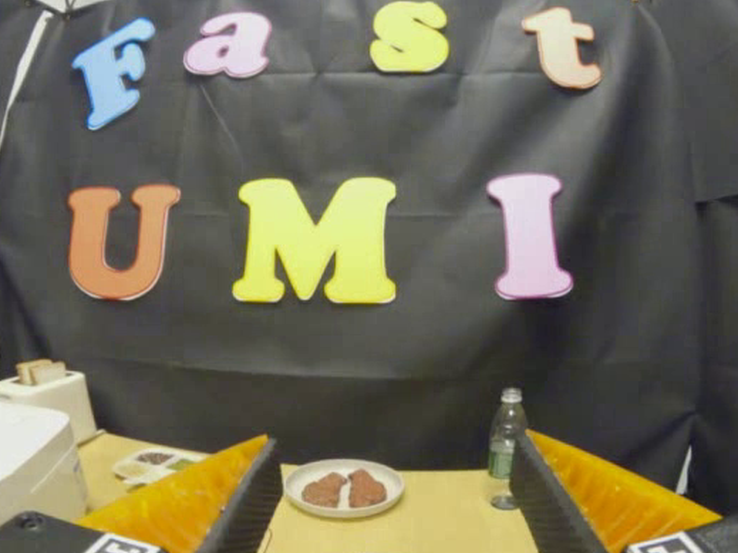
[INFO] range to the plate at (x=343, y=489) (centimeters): 71.3
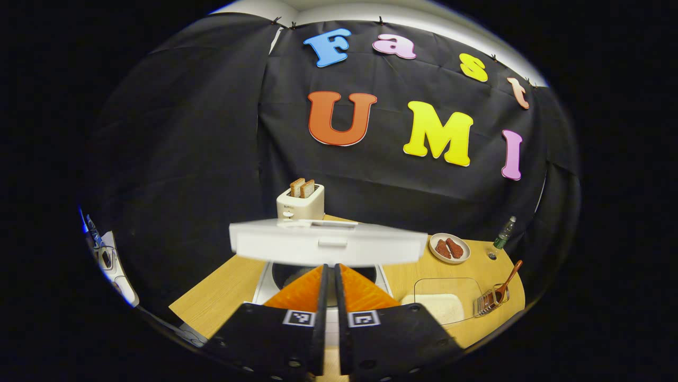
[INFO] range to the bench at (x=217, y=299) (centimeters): 24.3
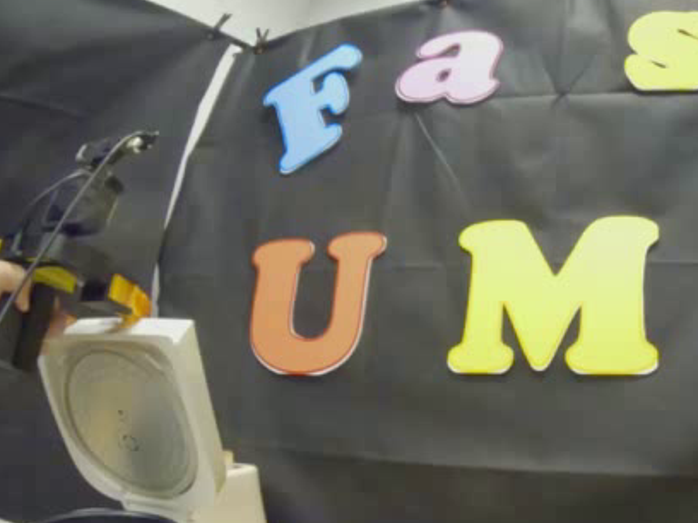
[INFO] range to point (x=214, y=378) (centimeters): 111.7
